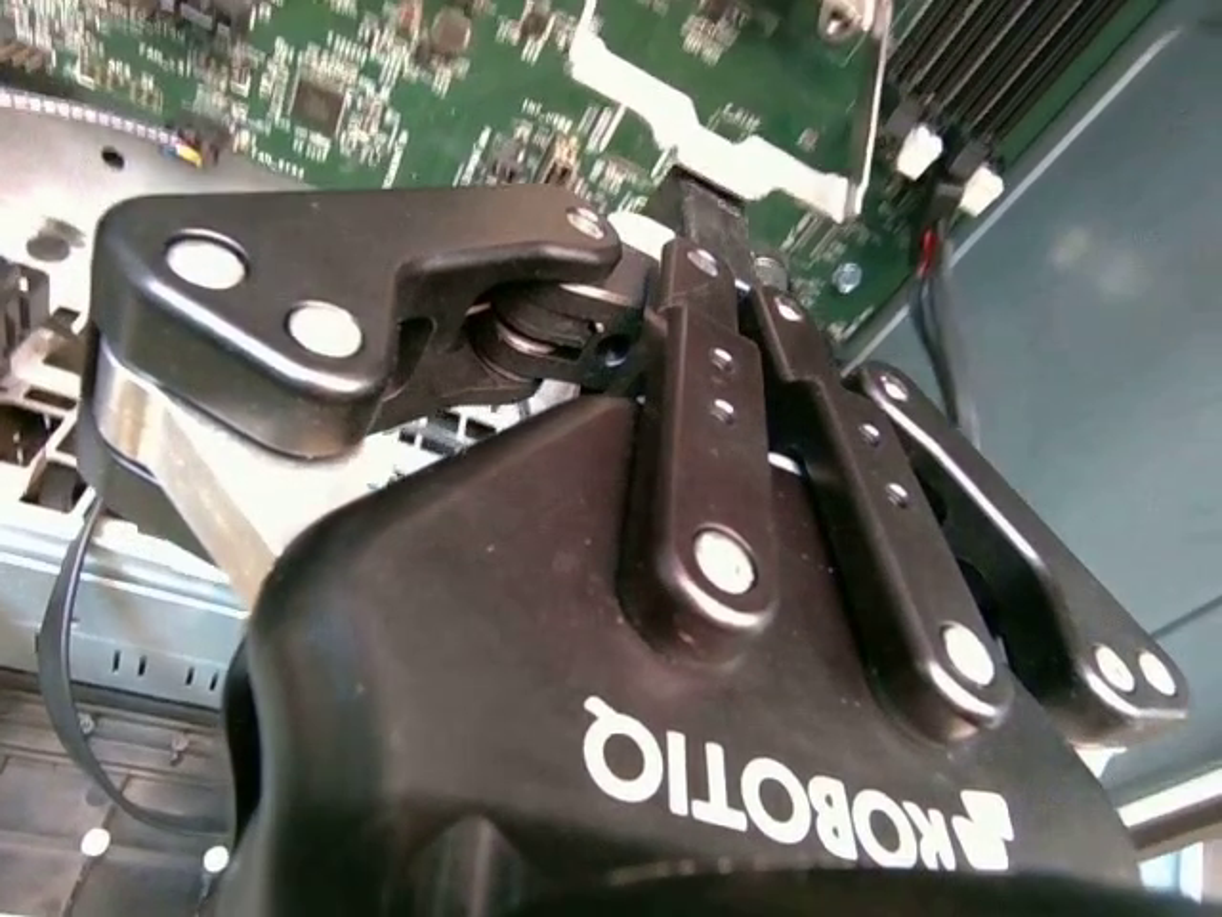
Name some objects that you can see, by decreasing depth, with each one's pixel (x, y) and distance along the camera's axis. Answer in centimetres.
1. silver metal bracket: [812, 197]; 20.1 cm
2. white cable connector: [986, 186]; 18.1 cm
3. green circuit board: [317, 92]; 18.1 cm
4. black memory slot: [961, 81]; 17.8 cm
5. black memory slot: [1003, 73]; 17.7 cm
6. white cable connector: [923, 146]; 17.5 cm
7. black memory slot: [1066, 54]; 17.5 cm

